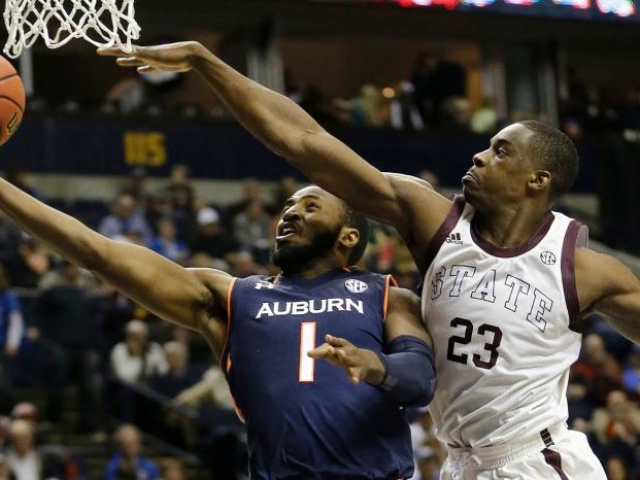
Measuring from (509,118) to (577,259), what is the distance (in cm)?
1511

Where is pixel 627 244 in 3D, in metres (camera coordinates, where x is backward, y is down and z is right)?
(-19.47, 0.06, 4.06)

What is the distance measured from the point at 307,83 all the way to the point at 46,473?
9165 millimetres

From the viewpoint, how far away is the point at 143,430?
1264 cm

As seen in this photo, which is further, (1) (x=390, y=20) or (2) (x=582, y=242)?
(1) (x=390, y=20)

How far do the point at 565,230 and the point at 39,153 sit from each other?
12.8m

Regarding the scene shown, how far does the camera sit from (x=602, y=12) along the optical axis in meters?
16.6

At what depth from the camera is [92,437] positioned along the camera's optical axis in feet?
40.6

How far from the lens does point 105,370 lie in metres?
12.7

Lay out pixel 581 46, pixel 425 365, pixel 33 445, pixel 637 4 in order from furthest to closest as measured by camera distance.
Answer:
pixel 581 46 → pixel 637 4 → pixel 33 445 → pixel 425 365

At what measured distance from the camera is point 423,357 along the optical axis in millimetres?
4892

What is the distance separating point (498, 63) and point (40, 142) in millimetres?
6809

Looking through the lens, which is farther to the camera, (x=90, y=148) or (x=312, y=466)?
(x=90, y=148)

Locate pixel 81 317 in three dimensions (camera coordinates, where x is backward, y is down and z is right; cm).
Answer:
(-1279, 66, -203)

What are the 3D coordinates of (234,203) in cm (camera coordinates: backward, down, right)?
(-1658, -41, -95)

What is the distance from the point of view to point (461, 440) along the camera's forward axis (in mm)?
5143

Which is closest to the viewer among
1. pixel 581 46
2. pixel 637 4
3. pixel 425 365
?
pixel 425 365

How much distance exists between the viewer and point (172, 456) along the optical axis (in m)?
12.2

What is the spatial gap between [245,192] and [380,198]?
11119mm

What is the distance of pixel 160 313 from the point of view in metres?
5.23

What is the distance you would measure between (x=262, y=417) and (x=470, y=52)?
16.3 m

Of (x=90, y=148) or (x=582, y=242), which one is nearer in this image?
(x=582, y=242)

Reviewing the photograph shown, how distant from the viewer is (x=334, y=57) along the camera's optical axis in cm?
2062
